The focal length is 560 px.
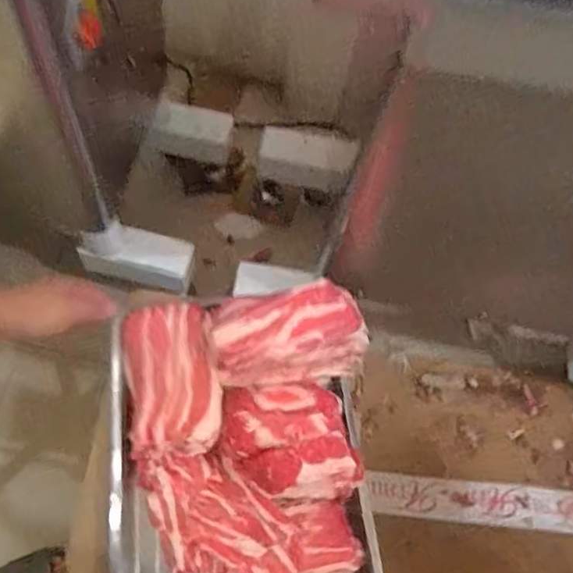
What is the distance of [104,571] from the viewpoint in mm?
719

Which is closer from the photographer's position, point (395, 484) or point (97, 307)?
point (97, 307)

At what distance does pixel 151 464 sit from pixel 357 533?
11.39 inches

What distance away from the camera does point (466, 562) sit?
42.17 inches

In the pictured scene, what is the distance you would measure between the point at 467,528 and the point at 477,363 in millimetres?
337

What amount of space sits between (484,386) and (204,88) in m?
1.052

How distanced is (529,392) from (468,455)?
192 millimetres

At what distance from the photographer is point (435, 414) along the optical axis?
1203 mm

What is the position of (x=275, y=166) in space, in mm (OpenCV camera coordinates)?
(-29, -269, 1294)

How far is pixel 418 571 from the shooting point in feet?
3.411

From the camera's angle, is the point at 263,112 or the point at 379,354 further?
the point at 263,112

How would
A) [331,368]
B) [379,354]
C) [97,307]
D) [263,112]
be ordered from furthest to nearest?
[263,112], [379,354], [331,368], [97,307]

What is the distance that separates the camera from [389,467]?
1.138 meters

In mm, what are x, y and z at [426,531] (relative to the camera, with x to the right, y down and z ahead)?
(264, 467, 1089)

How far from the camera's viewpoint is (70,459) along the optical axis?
1033 millimetres

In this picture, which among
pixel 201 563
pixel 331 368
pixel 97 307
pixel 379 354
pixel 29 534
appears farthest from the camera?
pixel 379 354

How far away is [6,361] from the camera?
3.630 ft

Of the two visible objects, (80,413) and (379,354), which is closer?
(80,413)

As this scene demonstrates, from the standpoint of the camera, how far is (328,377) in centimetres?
82.6

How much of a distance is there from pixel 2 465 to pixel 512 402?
1043mm

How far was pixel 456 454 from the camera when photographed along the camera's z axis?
1169 mm

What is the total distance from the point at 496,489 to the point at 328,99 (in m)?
1.064

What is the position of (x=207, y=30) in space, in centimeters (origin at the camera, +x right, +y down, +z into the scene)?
(-20.4, -64.7, 144.2)
